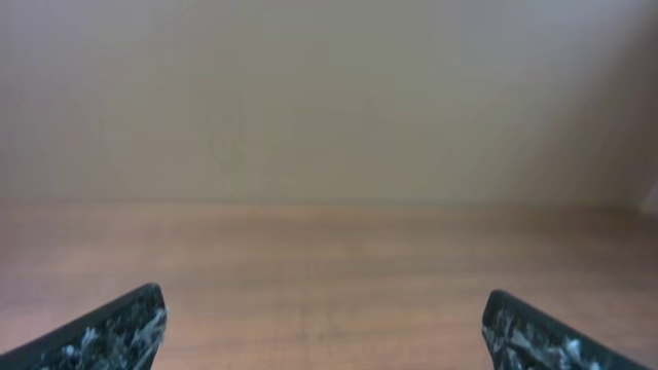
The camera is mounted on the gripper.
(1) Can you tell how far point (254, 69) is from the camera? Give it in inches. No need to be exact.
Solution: That's 22 in.
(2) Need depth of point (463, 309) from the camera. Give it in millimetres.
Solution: It's about 435 mm away.
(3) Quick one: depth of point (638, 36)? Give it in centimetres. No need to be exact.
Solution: 69 cm.
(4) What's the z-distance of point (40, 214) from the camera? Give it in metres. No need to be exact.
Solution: Approximately 0.55 m.
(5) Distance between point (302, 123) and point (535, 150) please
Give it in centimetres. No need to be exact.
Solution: I get 53 cm.
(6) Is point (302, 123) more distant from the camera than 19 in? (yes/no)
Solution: Yes
